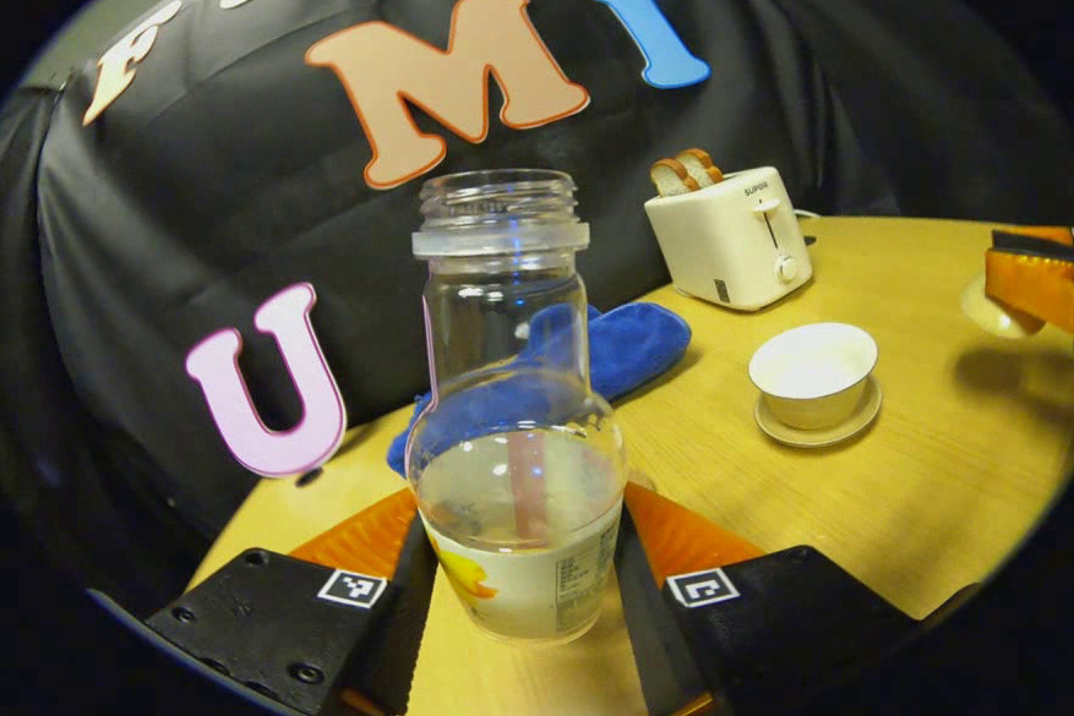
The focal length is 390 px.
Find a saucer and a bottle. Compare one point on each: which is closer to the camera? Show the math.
Saucer: pixel (797, 437), depth ≈ 19.9 cm
Bottle: pixel (513, 455), depth ≈ 8.7 cm
Depths: 8.7 < 19.9
Closer: bottle
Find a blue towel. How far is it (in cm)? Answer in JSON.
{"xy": [639, 337], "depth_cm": 39.9}
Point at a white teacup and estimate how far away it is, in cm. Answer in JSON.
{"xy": [813, 364], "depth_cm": 23.4}
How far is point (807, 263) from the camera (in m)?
0.390
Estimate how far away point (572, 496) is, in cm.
8.7
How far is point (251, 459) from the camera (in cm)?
47.1
